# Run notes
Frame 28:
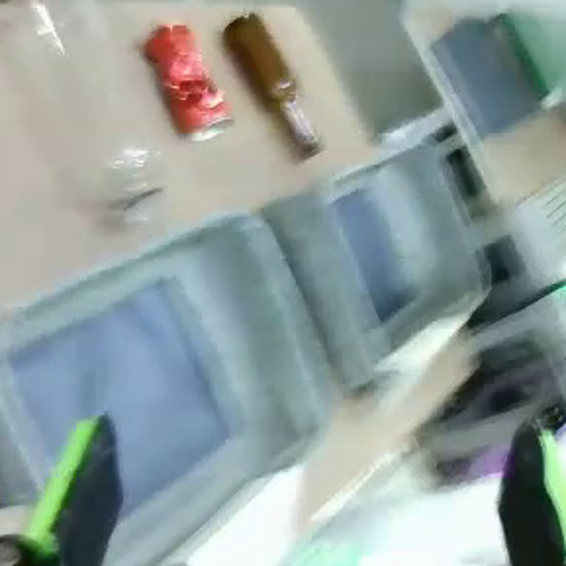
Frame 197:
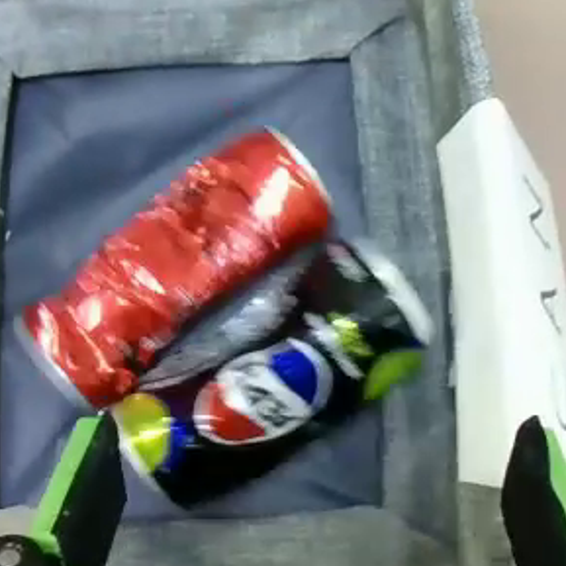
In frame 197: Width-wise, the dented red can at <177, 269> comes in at 4 centimetres.
